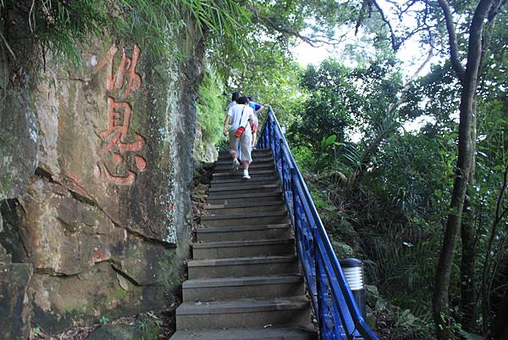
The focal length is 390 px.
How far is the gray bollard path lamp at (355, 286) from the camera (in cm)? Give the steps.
Edge pixels: (345, 258), (365, 317)
Physical size ~ 41.4 cm
Size in pixels = sqrt((365 - 345)**2 + (317 - 258)**2) = 62 px
Depth = focal length * physical size / size in pixels = 390 * 41.4 / 62 = 260.4 cm
